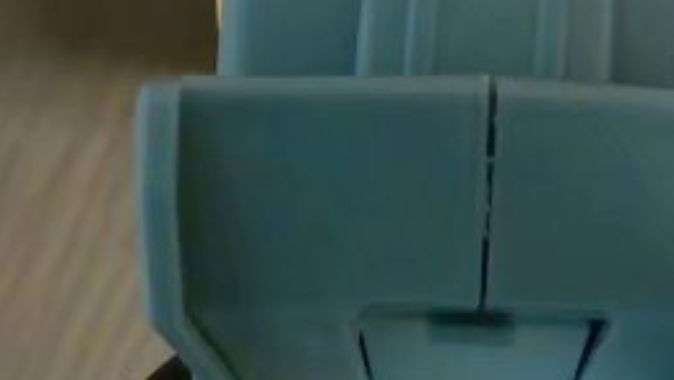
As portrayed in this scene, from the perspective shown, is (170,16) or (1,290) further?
(1,290)

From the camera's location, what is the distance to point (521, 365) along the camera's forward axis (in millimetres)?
68

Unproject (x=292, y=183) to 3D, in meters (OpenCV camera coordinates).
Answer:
(-0.003, -0.001, 0.063)

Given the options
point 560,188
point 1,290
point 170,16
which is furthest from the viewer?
point 1,290

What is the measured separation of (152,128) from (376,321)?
22 mm

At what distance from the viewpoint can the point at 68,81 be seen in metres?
0.138

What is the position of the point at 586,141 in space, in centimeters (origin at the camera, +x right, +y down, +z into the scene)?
(1.8, -0.3, 5.9)

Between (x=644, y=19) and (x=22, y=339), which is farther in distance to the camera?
(x=22, y=339)

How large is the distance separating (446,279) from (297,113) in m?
0.017

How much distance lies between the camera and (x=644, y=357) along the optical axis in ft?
0.216

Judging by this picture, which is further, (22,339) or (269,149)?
(22,339)

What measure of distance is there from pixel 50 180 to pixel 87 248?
0.042 feet

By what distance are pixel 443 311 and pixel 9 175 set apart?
0.100m

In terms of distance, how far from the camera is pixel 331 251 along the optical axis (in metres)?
0.064

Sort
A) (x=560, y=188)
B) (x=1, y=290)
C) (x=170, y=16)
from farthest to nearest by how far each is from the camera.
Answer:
(x=1, y=290) → (x=170, y=16) → (x=560, y=188)

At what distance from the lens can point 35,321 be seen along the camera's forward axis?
0.155 metres

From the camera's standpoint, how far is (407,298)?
6.5 cm

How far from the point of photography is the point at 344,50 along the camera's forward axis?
0.221 feet

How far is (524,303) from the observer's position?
0.209ft

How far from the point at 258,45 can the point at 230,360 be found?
2.5cm

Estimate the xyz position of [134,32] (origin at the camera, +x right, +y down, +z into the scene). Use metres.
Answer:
(-0.031, -0.024, 0.133)

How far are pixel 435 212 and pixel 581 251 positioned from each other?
11 mm

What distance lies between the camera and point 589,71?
0.064 meters
